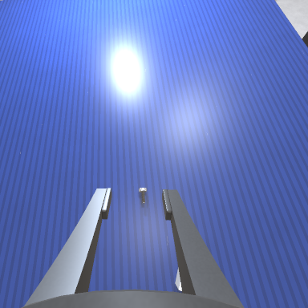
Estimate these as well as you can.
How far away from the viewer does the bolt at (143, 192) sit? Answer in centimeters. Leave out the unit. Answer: 28.5
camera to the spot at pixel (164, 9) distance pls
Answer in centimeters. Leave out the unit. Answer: 49.7
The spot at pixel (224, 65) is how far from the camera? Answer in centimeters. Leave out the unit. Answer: 40.9
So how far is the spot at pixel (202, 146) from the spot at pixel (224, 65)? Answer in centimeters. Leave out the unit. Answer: 20.3
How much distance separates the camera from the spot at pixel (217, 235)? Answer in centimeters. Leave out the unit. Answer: 26.9
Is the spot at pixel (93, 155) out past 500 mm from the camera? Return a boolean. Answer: False
